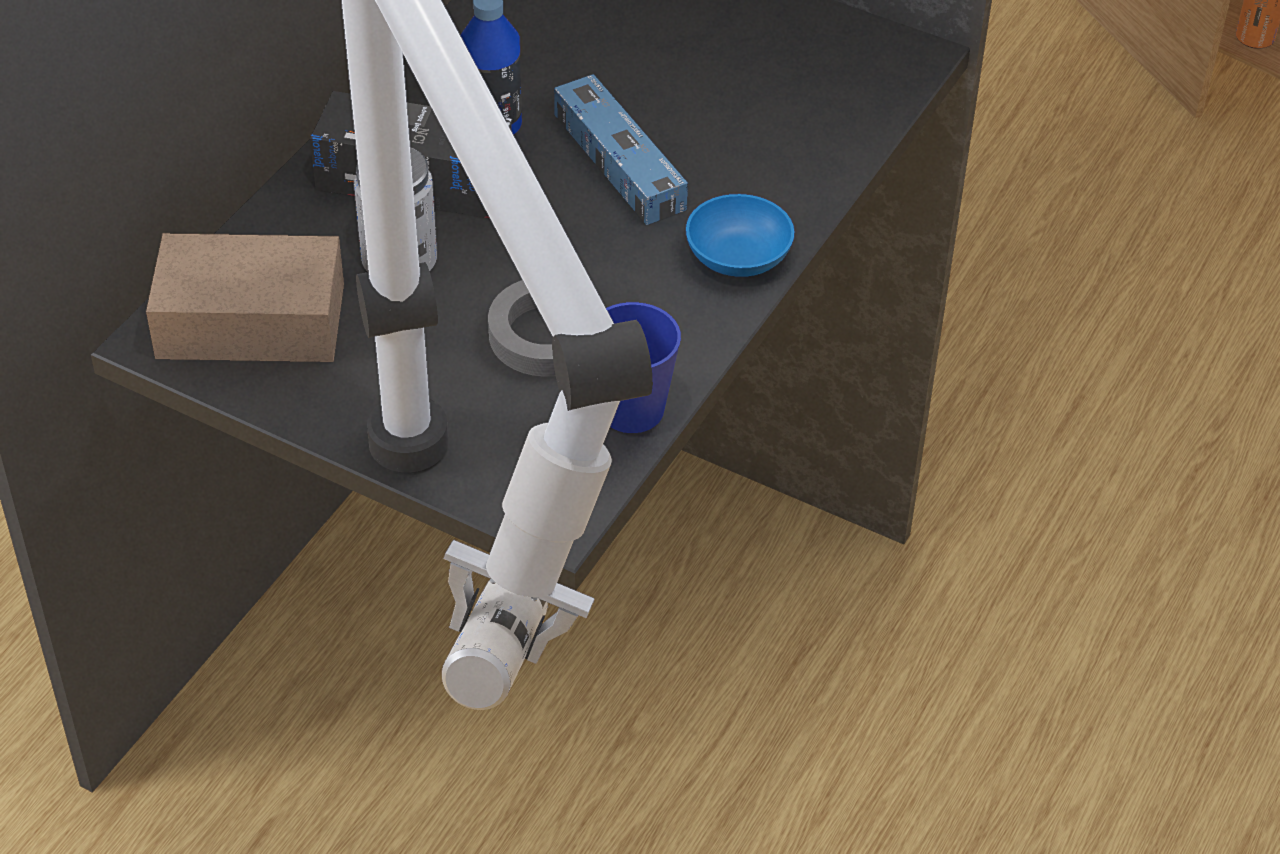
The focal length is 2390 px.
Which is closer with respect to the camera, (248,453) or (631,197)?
(631,197)

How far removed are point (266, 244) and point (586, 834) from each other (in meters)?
0.976

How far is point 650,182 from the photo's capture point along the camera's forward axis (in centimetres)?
243.4

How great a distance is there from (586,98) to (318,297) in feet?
1.369

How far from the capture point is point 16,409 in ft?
8.249

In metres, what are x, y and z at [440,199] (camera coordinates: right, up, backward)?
(-0.204, 0.233, -2.446)

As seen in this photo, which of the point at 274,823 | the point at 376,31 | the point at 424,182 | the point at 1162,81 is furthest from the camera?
the point at 1162,81

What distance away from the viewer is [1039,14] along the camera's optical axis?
408.5cm

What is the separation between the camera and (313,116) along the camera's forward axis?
283.8 cm

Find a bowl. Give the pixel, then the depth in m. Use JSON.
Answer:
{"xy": [739, 234], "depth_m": 2.434}

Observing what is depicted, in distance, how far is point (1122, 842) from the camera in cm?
295.9

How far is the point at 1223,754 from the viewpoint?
10.009 feet

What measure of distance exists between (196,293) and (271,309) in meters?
0.076

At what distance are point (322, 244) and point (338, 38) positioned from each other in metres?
0.572

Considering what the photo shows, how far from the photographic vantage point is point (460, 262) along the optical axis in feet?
7.893

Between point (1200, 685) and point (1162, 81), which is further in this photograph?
point (1162, 81)

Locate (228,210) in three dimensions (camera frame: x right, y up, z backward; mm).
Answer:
(-473, 249, -2746)

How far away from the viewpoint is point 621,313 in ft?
7.319
